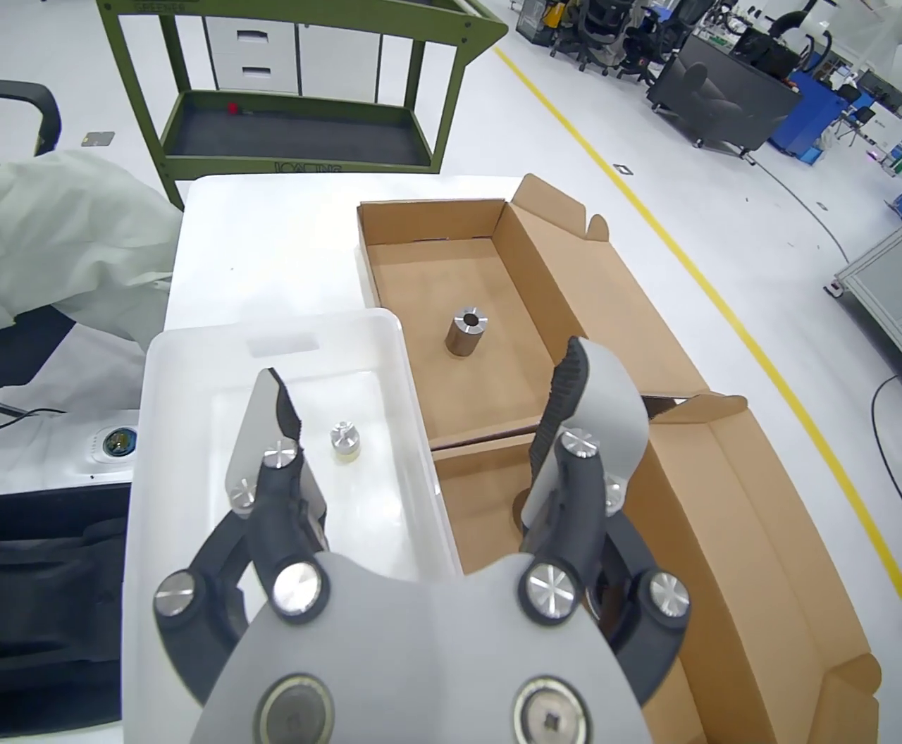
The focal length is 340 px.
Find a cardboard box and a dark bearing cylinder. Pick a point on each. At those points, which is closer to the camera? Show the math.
Cardboard box: pixel (546, 280), depth ≈ 42.4 cm
Dark bearing cylinder: pixel (468, 326), depth ≈ 37.2 cm
Depths: 37.2 < 42.4
Closer to the camera: dark bearing cylinder
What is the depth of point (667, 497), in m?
0.303
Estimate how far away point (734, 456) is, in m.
0.423
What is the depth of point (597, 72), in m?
3.303
